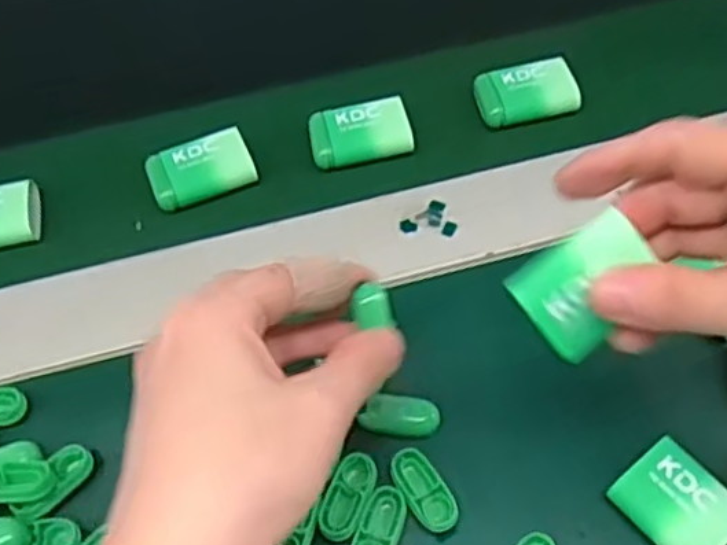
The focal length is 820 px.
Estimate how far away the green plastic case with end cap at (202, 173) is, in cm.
41.3
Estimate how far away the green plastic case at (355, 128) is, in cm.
42.2
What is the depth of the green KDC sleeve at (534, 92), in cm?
43.1
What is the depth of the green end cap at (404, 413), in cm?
33.5
